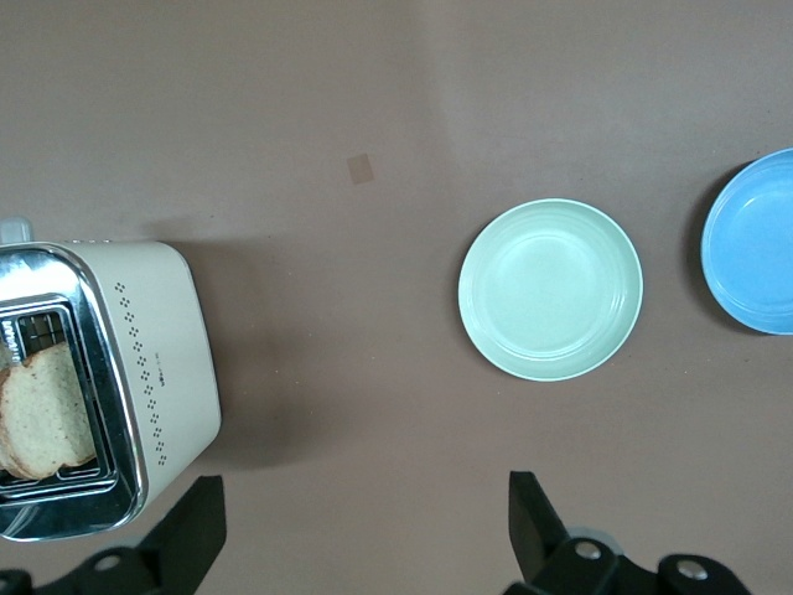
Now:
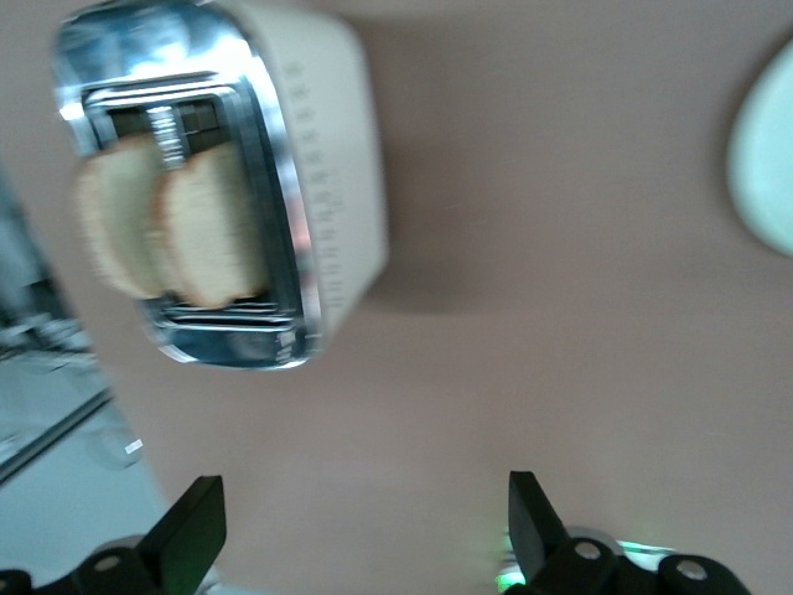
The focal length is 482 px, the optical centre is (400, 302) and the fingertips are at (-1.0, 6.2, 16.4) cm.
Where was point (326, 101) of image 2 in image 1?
[148, 306]
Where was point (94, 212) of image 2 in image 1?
out of view
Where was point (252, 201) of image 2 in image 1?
[82, 385]
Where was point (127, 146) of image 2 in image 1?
out of view
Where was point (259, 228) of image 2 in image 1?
[87, 406]
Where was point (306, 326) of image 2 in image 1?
[130, 484]
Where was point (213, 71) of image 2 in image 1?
[55, 292]
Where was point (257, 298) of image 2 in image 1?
[85, 465]
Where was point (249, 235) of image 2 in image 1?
[80, 412]
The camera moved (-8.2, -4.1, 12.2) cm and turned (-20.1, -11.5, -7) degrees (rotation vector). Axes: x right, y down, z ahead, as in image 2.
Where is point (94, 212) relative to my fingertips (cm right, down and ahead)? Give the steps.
Same point in image 1: out of view, so can't triangulate
Depth by eye: about 28.0 cm
Right of the camera: about -18.0 cm
Down from the camera: about -5.3 cm
Offset = (right, down, depth) - fingertips = (-18.0, -5.3, 28.0) - (-1.0, 6.2, 16.4) = (-17.0, -11.5, 11.6) cm
Between the fingers? no
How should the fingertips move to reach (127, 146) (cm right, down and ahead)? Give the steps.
Same point in image 1: out of view, so can't triangulate
Depth by eye: about 29.5 cm
Right of the camera: about -16.9 cm
Down from the camera: about -9.7 cm
Offset = (right, down, depth) - fingertips = (-16.9, -9.7, 29.5) - (-1.0, 6.2, 16.4) = (-15.9, -15.9, 13.1) cm
Between the fingers? no
